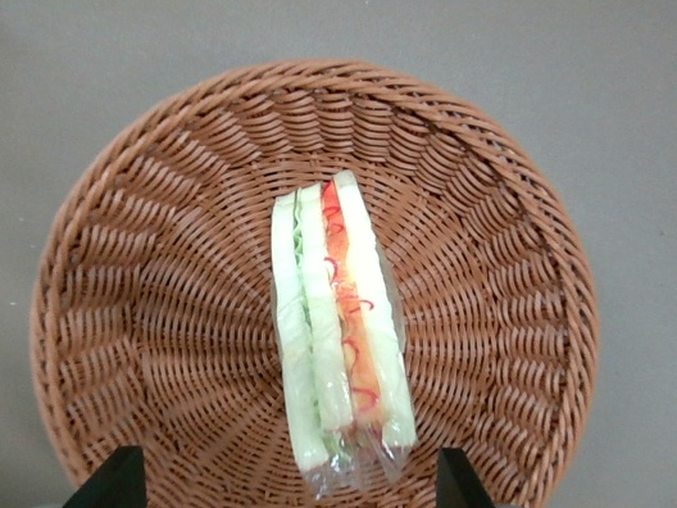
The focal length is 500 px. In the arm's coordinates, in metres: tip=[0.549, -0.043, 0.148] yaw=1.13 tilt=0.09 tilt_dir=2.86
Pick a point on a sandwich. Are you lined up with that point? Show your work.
Sandwich: pixel (341, 329)
Spot straight below the gripper: (304, 411)
Error right in the picture ≈ 0.016 m
Error up in the picture ≈ 0.034 m
Picture right, in the arm's axes = (cos(yaw), sin(yaw)) = (cos(1.13), sin(1.13)) = (0.427, 0.904)
Picture up, in the arm's axes = (-sin(yaw), cos(yaw)) = (-0.904, 0.427)
Move = error right × picture right + error up × picture up = 0.016 × (0.427, 0.904) + 0.034 × (-0.904, 0.427) = (-0.024, 0.029) m
New position = tip + move = (0.549, -0.043) + (-0.024, 0.029) = (0.525, -0.014) m
Distance to move = √((-0.024)² + 0.029²) = 0.038 m
Lined up (within 0.02 m)? 0.038 ≥ 0.02, so no
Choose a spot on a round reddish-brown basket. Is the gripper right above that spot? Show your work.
Round reddish-brown basket: pixel (149, 239)
Spot straight below the gripper: (304, 411)
Error right in the picture ≈ -0.091 m
Error up in the picture ≈ 0.076 m
Picture right, in the arm's axes = (cos(yaw), sin(yaw)) = (cos(1.13), sin(1.13)) = (0.427, 0.904)
Picture up, in the arm's axes = (-sin(yaw), cos(yaw)) = (-0.904, 0.427)
Move = error right × picture right + error up × picture up = -0.091 × (0.427, 0.904) + 0.076 × (-0.904, 0.427) = (-0.108, -0.050) m
New position = tip + move = (0.549, -0.043) + (-0.108, -0.050) = (0.441, -0.093) m
Distance to move = √((-0.108)² + (-0.050)²) = 0.119 m
Lined up (within 0.02 m)? 0.119 ≥ 0.02, so no
